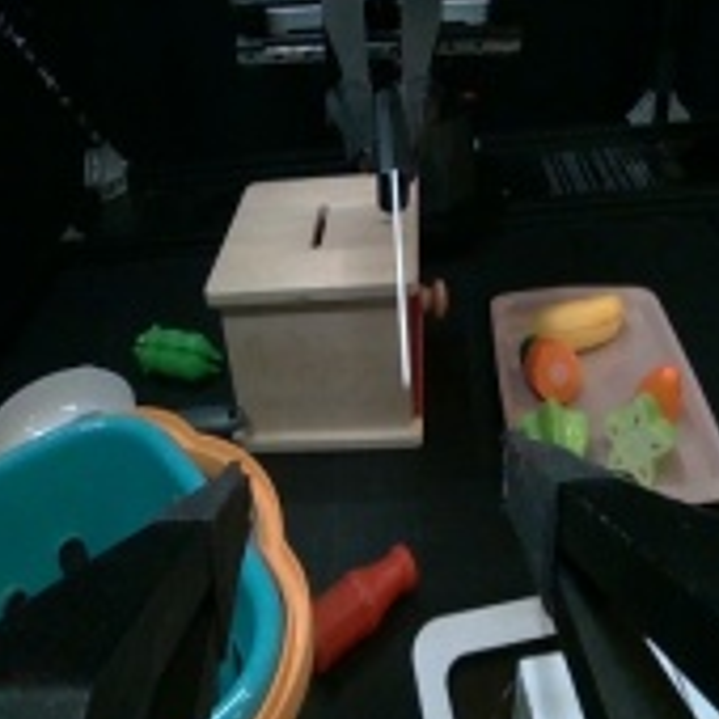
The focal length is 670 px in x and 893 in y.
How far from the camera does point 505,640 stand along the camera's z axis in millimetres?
357

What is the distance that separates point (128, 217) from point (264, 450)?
40.8 centimetres

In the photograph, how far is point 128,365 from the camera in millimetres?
596

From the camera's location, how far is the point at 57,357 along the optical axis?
61.5 centimetres

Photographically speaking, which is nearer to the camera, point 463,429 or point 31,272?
point 463,429

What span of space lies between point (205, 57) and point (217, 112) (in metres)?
0.054

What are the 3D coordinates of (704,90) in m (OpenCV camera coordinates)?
(0.449, -0.263, 0.858)

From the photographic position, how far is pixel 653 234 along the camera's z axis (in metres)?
0.662

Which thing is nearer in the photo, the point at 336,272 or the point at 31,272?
the point at 336,272

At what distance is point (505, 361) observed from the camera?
0.534 meters

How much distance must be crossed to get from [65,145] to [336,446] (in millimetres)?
537

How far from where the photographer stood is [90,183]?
0.856 m

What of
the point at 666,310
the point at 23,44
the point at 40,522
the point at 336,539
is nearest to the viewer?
the point at 40,522

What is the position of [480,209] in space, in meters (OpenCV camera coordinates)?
(0.129, -0.120, 0.710)

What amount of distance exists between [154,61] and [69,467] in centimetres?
63.8

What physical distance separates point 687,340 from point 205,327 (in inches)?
16.66

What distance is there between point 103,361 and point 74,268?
170 millimetres

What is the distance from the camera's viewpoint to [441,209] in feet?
2.267

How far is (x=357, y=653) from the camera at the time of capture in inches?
14.77

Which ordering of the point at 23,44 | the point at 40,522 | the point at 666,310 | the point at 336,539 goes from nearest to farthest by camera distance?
the point at 40,522, the point at 336,539, the point at 666,310, the point at 23,44

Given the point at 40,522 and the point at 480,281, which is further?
the point at 480,281

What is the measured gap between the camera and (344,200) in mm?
530

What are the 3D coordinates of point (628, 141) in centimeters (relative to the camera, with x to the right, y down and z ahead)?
(33.3, -20.3, 81.9)
